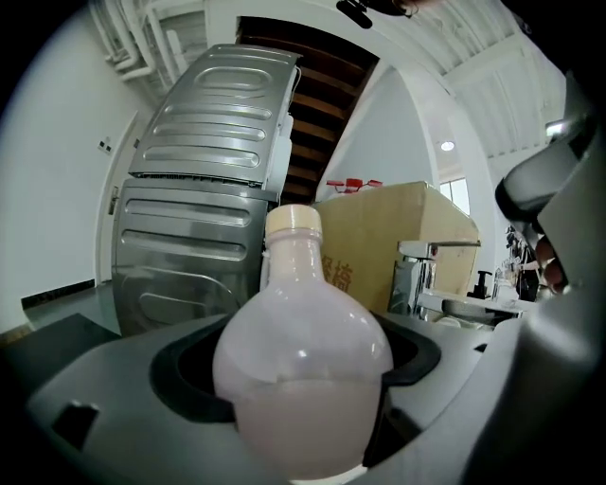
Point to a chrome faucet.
(418, 276)
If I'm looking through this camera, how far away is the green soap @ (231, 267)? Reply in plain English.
I don't see a green soap.
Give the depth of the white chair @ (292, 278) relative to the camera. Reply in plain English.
I don't see the white chair anywhere in the frame.
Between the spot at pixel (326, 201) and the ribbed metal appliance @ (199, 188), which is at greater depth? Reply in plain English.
the spot at pixel (326, 201)
